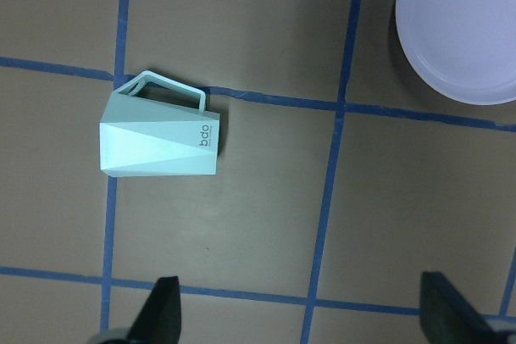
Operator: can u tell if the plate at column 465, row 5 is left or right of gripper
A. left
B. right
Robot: B
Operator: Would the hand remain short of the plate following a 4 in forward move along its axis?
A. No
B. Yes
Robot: B
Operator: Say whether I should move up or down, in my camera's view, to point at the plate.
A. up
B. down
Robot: A
